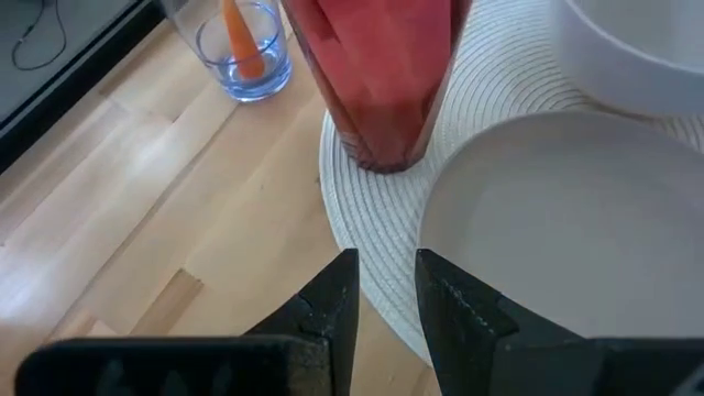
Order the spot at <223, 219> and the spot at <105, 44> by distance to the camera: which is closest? The spot at <223, 219>.
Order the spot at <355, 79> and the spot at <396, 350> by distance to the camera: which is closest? The spot at <355, 79>.
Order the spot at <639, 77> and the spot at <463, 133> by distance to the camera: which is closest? The spot at <639, 77>.
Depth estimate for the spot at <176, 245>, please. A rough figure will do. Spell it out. Twenty-four centimetres.
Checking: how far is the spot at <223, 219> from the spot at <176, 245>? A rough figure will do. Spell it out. Four centimetres.
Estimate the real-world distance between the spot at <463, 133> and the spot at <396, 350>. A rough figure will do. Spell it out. Fifteen centimetres.
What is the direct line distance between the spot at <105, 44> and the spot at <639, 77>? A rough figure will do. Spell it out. Forty centimetres.
